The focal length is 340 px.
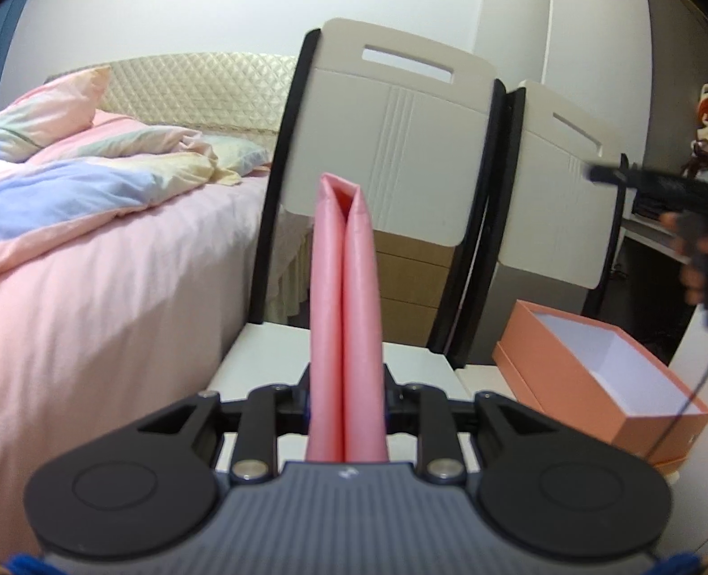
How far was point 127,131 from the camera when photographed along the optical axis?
1.984 feet

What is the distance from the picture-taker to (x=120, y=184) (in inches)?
12.44

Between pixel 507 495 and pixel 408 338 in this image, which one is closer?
pixel 507 495

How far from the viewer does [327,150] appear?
480 mm

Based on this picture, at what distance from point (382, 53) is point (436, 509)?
585 mm

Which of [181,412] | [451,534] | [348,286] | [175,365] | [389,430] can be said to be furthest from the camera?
[175,365]

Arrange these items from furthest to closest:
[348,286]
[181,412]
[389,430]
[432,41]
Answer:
1. [432,41]
2. [348,286]
3. [389,430]
4. [181,412]

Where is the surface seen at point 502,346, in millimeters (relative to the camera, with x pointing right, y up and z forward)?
(278, -109, 573)

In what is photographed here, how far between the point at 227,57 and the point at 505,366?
4.749ft

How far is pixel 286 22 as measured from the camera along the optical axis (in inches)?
42.81

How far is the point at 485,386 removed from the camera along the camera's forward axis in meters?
0.500

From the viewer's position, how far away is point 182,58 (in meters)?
1.047

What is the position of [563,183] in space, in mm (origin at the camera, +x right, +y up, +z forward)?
(379, 191, 496)

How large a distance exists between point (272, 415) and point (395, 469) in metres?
0.039

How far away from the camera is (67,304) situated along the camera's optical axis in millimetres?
184

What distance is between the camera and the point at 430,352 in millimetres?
572

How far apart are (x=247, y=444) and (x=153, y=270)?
0.295 m

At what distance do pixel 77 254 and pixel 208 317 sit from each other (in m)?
0.193

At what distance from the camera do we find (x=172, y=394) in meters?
0.303

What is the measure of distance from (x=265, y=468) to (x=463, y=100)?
22.47 inches

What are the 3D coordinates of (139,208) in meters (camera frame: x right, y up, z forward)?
(-0.268, 0.102, 0.348)

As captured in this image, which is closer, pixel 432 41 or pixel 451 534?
pixel 451 534

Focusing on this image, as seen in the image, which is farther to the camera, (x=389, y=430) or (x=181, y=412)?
(x=389, y=430)
